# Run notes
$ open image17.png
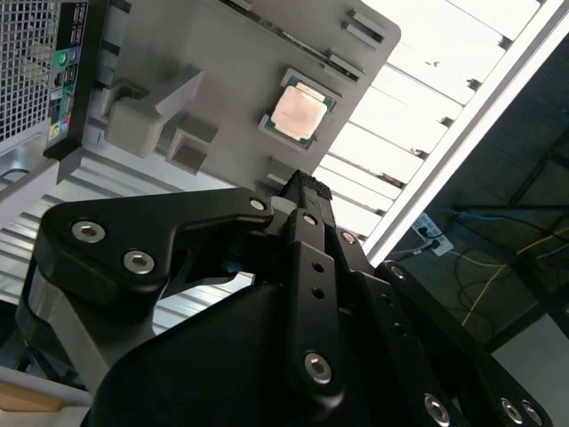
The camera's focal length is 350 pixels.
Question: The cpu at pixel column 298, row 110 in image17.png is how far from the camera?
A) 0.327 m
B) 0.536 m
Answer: A

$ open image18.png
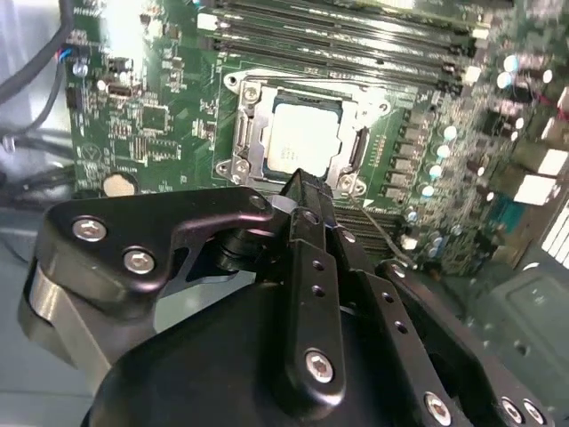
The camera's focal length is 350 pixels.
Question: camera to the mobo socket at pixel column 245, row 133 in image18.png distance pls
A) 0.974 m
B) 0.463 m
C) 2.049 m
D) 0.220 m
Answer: D

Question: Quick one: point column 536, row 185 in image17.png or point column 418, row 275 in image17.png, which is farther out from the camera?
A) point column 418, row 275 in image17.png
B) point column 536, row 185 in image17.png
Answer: A

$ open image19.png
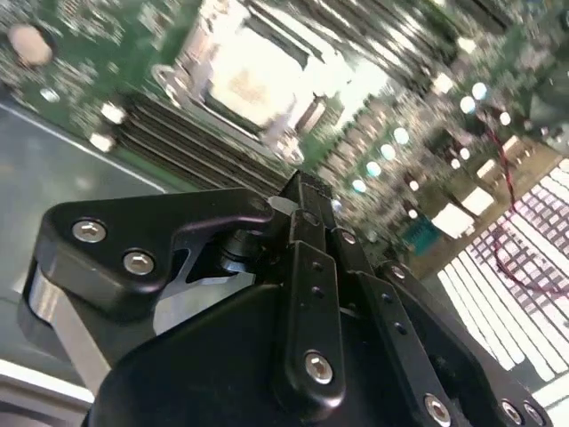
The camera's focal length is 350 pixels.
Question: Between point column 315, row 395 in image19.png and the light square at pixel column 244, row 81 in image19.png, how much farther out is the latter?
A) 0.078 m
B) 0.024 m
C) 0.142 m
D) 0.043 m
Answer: C

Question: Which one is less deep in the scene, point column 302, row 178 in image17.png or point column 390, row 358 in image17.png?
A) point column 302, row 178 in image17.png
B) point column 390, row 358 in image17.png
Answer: B

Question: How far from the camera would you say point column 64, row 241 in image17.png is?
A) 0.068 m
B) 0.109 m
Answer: A

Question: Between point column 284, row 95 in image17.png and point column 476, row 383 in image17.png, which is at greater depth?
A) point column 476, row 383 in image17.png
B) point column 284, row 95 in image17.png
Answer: B

